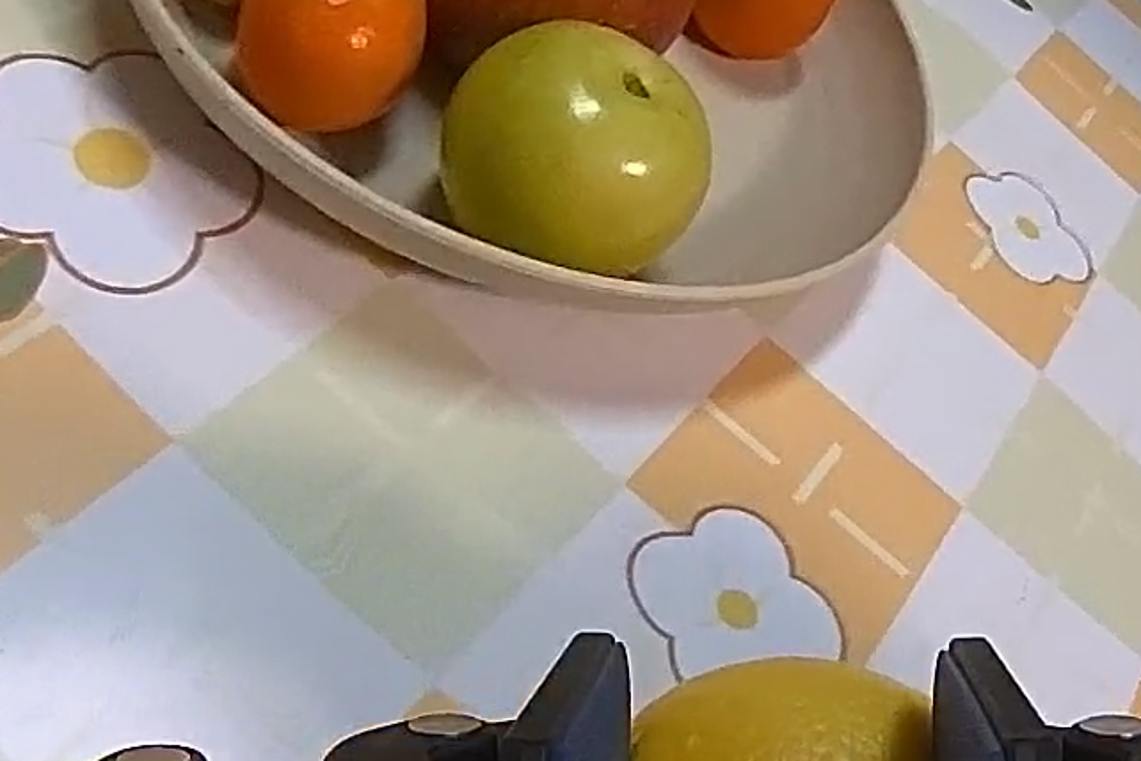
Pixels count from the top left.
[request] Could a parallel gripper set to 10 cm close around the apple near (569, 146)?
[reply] yes
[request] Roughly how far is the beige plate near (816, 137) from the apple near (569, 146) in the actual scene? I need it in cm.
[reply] Around 10.7 cm.
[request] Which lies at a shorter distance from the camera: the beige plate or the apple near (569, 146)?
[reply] The apple is closer to the camera.
